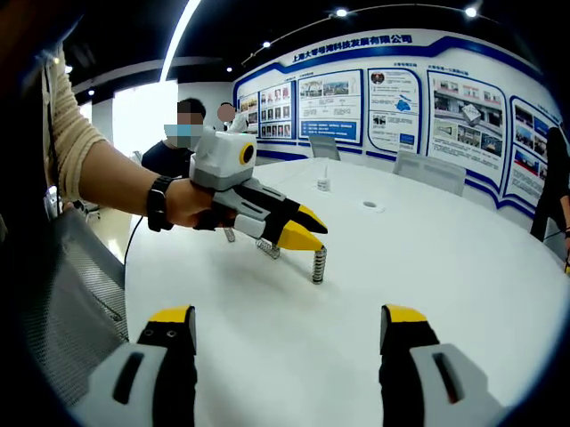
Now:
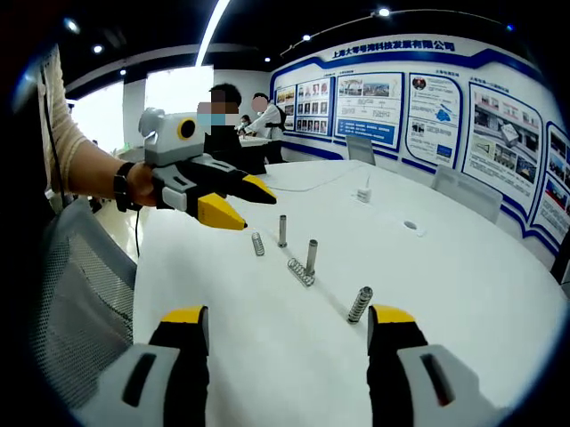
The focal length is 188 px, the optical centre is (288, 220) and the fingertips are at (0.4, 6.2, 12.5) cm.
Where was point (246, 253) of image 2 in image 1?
[221, 242]
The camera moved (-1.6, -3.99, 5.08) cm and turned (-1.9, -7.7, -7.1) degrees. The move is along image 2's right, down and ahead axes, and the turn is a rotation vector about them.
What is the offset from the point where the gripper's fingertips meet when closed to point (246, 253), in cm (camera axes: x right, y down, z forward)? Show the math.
Match in image 1: (221, 242)
Lens distortion: small
Without the rotation = (221, 242) rotated by (1.9, 7.7, 7.1) degrees = (247, 228)
Parallax in y = 228 - 253 = -25 px
Pixels from centre = 228 - 220 = 8 px
Depth = (focal length × move down - pixels from centre × move ahead) / parallax = (188 × (-3.99) - 8 × 5.08) / (-25) = (-750.12 - 40.64) / (-25) = -790.76 / (-25) = 31.6 cm
Right of the camera ≈ -7.3 cm
Down from the camera ≈ 5.7 cm
From the fingertips = (right, down, depth) - fingertips = (-7.3, 5.7, 31.6) - (0.4, 6.2, 12.5) = (-7.7, -0.5, 19.1) cm
Would the fingertips close on that exact spot? no
